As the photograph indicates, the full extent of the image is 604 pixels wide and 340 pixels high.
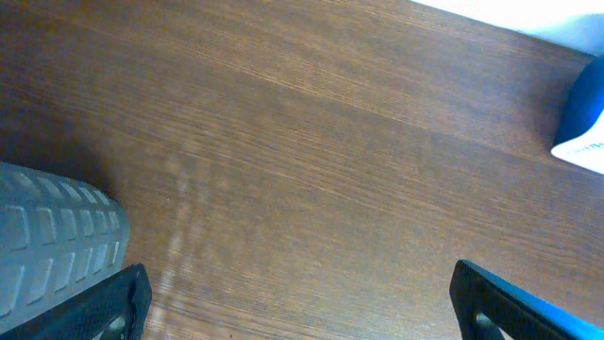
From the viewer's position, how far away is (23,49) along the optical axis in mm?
344

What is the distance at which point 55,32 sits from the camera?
1.141 feet

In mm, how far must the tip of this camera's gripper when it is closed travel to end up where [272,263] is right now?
244

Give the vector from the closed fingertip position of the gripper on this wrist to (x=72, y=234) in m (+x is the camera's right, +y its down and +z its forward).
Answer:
(-0.160, 0.011, 0.117)

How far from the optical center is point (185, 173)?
33.5 cm

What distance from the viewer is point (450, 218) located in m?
0.341

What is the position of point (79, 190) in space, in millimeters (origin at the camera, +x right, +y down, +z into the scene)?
(-184, 16, 250)

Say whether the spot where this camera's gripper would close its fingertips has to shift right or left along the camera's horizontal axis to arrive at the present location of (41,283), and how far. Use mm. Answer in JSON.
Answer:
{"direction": "left", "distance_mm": 158}

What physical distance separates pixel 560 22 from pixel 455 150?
0.597 ft

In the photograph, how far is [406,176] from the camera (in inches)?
13.57

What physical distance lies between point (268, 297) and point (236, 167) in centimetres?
14.4

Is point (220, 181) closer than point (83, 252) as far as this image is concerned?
No

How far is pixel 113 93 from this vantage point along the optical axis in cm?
34.2

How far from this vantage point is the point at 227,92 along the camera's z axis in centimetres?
34.8

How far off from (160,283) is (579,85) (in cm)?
51.5

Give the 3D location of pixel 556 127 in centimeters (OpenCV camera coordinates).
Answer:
(29.9, -5.0, 35.8)

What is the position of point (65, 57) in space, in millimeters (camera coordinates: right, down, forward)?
(-269, -129, 345)

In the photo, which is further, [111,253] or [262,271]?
[262,271]

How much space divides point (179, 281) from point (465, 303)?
0.304 meters

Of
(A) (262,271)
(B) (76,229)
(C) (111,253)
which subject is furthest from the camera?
(A) (262,271)

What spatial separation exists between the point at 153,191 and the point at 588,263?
49.1 centimetres

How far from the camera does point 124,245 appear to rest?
311 millimetres

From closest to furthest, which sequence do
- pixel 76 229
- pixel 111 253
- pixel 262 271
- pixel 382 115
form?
pixel 76 229
pixel 111 253
pixel 262 271
pixel 382 115

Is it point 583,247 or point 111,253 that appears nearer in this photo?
point 111,253

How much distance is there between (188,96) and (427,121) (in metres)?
0.274

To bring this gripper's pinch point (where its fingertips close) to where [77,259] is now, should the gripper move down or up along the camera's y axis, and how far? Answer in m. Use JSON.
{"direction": "down", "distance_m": 0.030}

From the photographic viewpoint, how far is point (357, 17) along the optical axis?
1.194 ft
